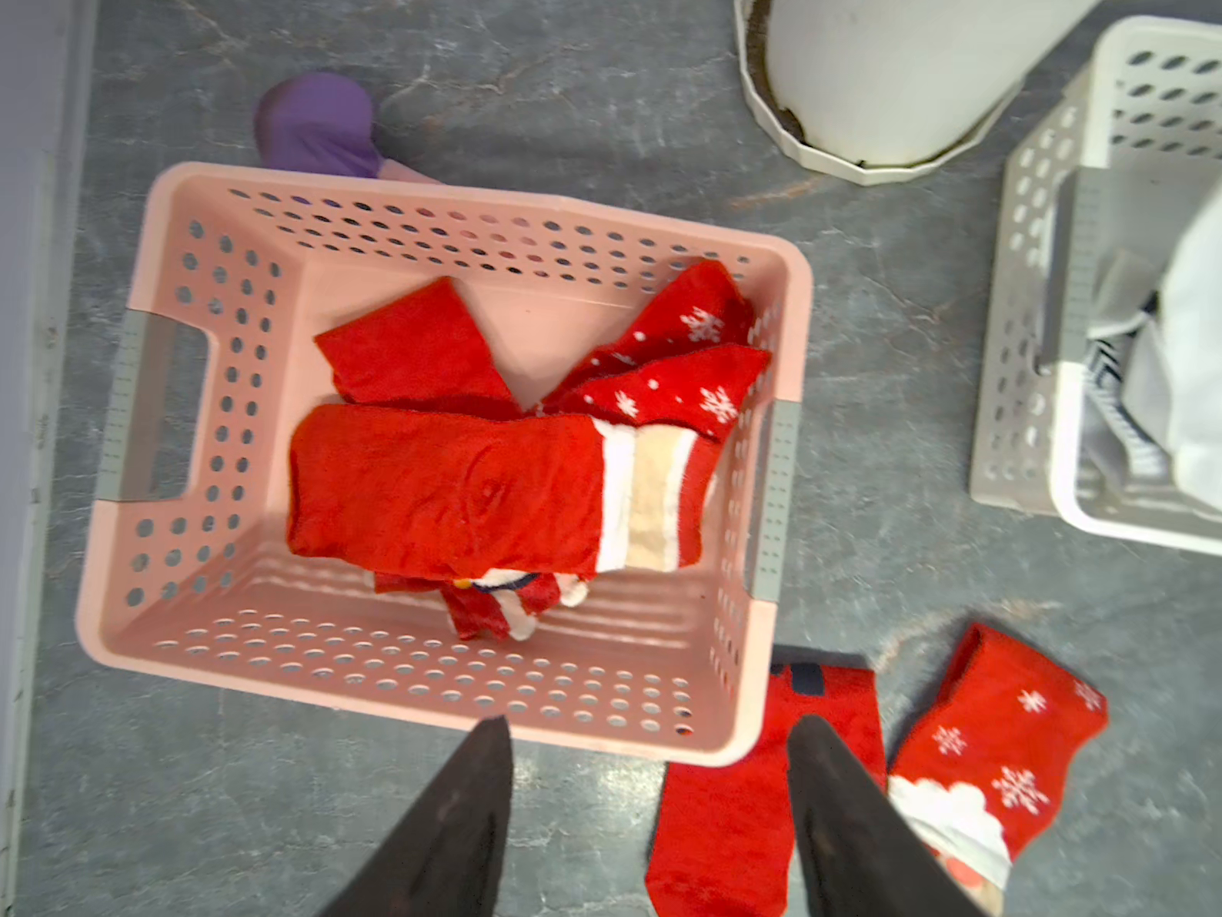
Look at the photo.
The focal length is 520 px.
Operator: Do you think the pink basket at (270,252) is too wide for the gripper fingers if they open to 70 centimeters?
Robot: No
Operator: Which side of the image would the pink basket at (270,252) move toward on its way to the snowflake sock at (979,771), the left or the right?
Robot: Right
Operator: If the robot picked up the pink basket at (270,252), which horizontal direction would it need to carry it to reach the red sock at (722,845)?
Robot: Right
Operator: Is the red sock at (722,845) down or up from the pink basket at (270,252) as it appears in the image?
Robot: Down
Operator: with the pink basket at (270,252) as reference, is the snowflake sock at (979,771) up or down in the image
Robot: Down
